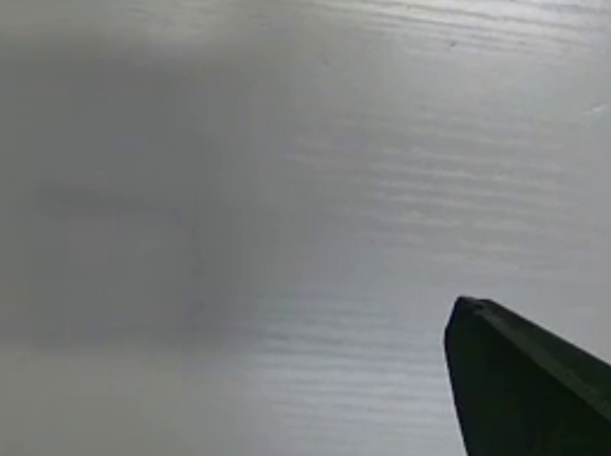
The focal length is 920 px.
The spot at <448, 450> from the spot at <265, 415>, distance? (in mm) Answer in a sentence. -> The distance from the spot at <448, 450> to the spot at <265, 415> is 56 millimetres.
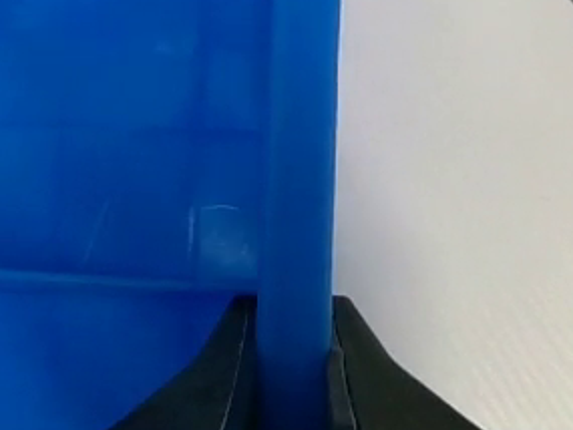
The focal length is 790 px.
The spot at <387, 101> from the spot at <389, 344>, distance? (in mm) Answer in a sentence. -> The distance from the spot at <387, 101> to the spot at <389, 344> is 70 millimetres.
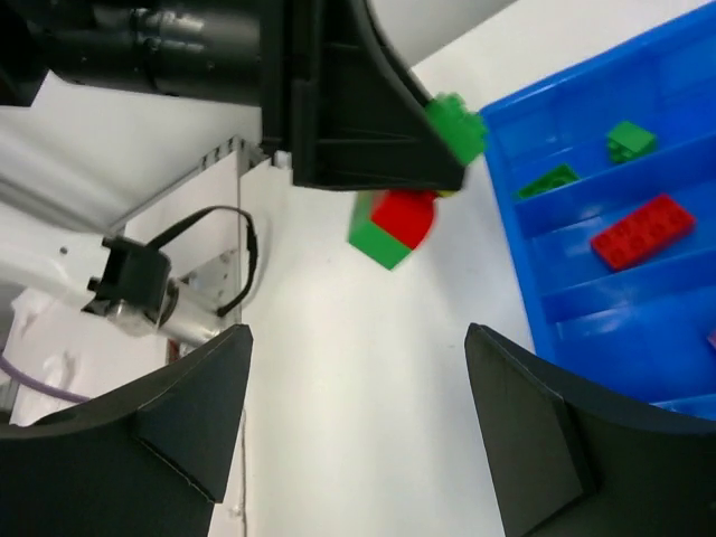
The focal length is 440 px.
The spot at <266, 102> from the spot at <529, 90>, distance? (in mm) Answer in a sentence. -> The distance from the spot at <266, 102> to the spot at <529, 90> is 253 millimetres.
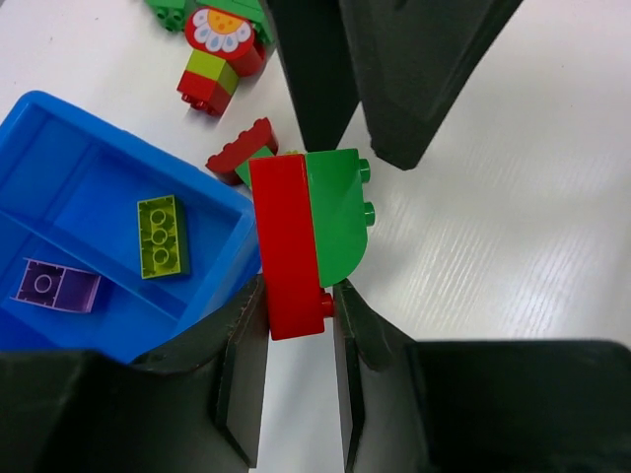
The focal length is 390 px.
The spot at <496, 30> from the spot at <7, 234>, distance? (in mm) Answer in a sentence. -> The distance from the spot at <496, 30> to the spot at <7, 234> is 353 millimetres.
